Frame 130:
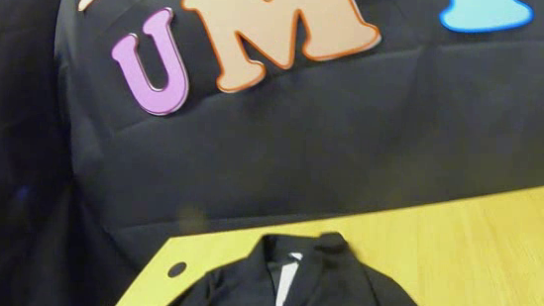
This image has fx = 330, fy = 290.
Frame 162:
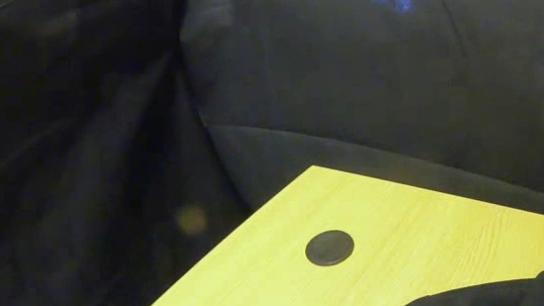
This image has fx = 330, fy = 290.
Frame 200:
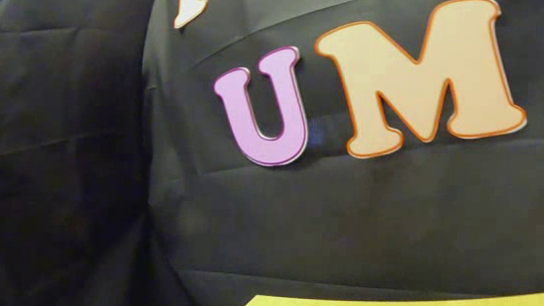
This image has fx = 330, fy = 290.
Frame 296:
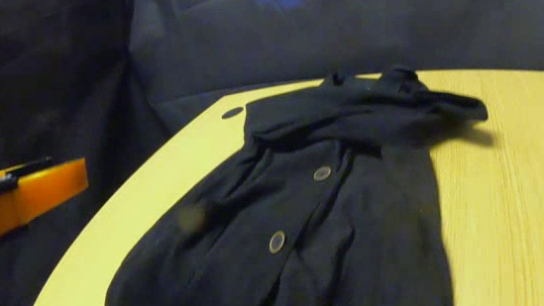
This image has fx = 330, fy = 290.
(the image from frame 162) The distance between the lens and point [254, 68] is 676 millimetres.
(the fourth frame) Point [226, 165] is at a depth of 465 millimetres.
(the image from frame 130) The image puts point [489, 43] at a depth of 443 millimetres.
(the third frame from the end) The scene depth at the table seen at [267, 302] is 259 millimetres.
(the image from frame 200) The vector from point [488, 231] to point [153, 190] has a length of 1052 millimetres.
